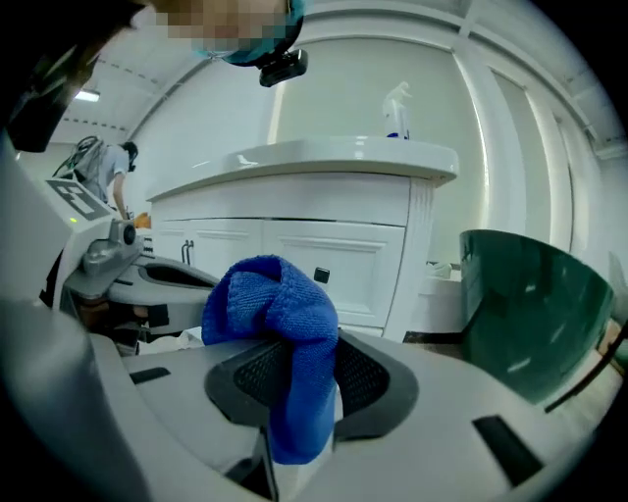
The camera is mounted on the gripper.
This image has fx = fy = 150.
**how far apart the spot at pixel 304,240 and the spot at pixel 304,250
1) 0.9 inches
2) 1.8 inches
3) 0.2 inches
4) 0.5 inches**
1

**how far apart the spot at pixel 378,280 and the spot at pixel 206,317
1) 39.1 inches
2) 26.0 inches
3) 17.3 inches
4) 11.5 inches**
4

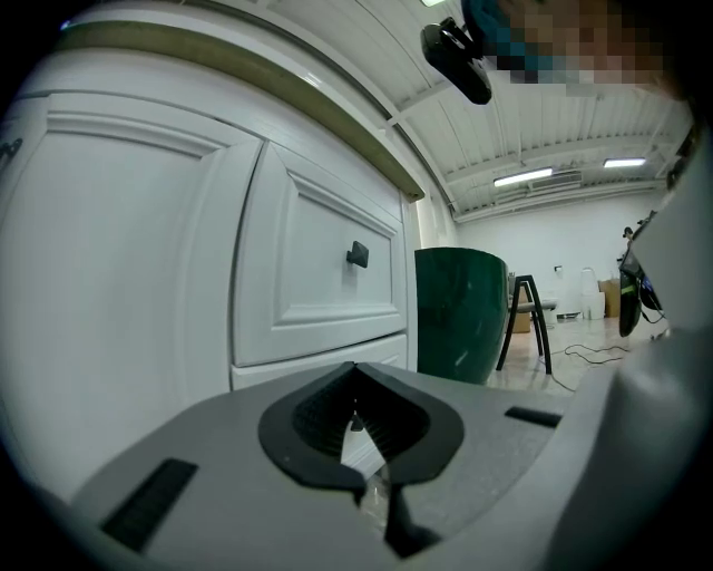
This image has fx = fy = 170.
**how far apart the spot at pixel 343,358 and the spot at pixel 504,317
1) 62.0 inches
2) 30.1 inches**
2

**how far apart the spot at pixel 487,308 and the spot at pixel 475,181
1) 744.4 inches
2) 140.8 inches
3) 427.3 inches
4) 245.3 inches**
2

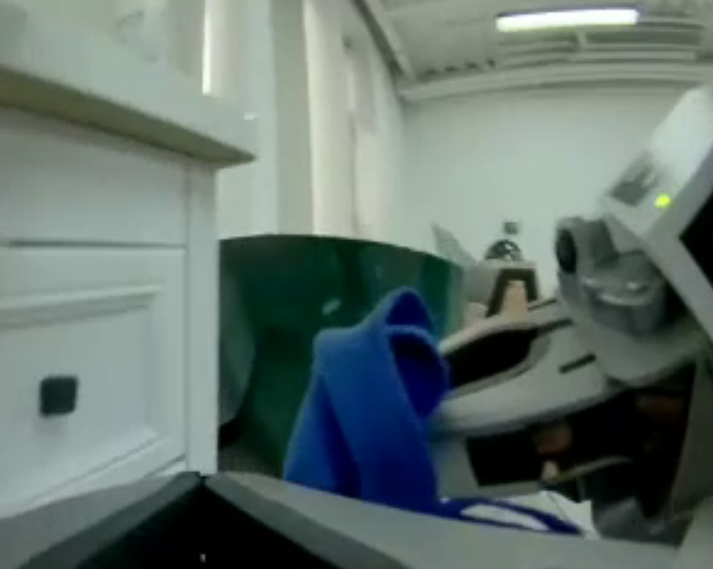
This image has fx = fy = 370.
**how far apart the spot at pixel 37,47 and the spot at pixel 199,401
1) 1.5 inches
2) 6.8 inches
3) 14.4 inches
4) 3.2 inches**
3

**how far apart the spot at pixel 140,40 and the spot at pixel 374,516
1) 18.5 inches
2) 2.7 inches
3) 5.1 inches
4) 9.8 inches**
1

